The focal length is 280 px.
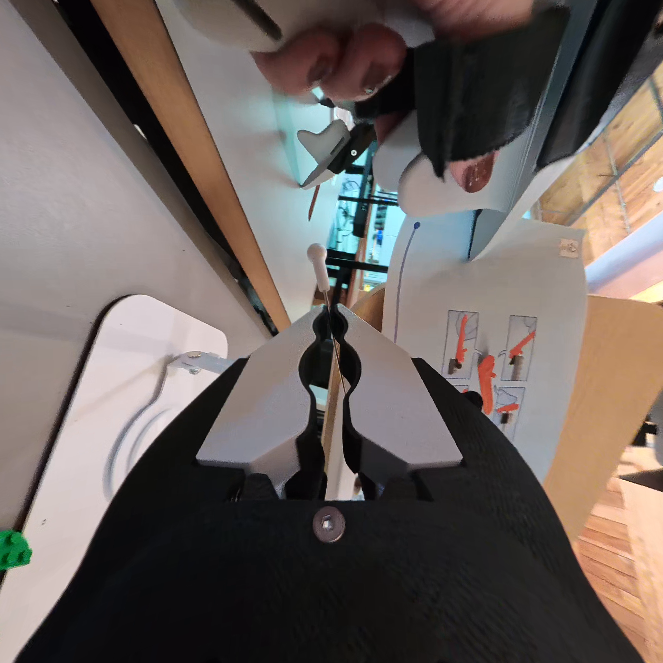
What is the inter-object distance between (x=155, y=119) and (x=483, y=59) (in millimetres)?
210

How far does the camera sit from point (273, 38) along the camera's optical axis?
74 millimetres

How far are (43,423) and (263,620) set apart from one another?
18.3 cm

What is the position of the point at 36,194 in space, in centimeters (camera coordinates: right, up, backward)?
(-13.8, 6.4, -13.0)

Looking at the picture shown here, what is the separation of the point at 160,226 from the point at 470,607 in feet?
0.823

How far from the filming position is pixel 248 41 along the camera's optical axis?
0.246 ft

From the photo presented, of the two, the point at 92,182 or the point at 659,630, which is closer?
the point at 92,182

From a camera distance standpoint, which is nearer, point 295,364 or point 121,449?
point 295,364

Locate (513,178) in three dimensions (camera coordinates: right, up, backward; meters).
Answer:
(0.068, 0.057, -0.103)

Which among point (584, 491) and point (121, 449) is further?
point (584, 491)

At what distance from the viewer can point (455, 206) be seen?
0.112 m

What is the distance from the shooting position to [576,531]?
9.45 inches

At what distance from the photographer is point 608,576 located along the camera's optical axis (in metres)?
2.562

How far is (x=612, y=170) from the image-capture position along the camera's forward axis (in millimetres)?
3304

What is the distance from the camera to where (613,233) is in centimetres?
297.4

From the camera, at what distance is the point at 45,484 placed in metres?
0.154

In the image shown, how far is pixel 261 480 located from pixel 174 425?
3.0 cm

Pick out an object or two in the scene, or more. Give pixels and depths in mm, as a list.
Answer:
- metal bracket (195, 361): 222 mm
- green brick (12, 549): 139 mm
